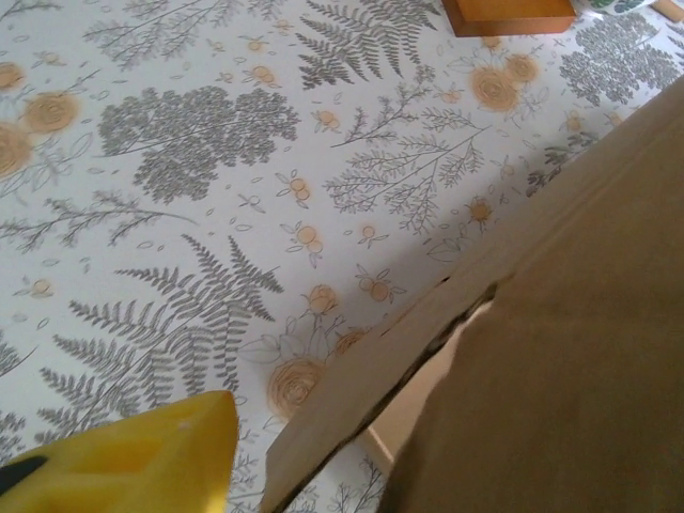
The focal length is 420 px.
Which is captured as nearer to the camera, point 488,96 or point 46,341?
point 46,341

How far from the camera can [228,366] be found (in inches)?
9.53

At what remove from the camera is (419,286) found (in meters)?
0.283

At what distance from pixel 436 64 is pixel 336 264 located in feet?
0.659

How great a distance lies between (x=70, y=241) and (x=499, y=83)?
347mm

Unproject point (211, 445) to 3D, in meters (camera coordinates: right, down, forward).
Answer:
(-0.026, 0.036, 0.080)

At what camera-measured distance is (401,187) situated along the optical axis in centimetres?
30.4

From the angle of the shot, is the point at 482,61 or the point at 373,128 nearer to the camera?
the point at 373,128

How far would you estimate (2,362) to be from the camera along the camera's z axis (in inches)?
8.63

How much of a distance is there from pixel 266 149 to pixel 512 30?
0.258 m

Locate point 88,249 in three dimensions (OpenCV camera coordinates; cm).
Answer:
(-15.3, -0.5, 24.6)

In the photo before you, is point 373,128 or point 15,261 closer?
point 15,261

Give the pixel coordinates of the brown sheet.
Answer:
[577,352]

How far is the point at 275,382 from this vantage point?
0.803 feet

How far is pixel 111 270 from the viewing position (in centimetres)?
24.5

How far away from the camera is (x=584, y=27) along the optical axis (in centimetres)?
40.5

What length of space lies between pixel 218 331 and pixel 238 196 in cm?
9.0

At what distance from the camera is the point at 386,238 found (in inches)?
11.37
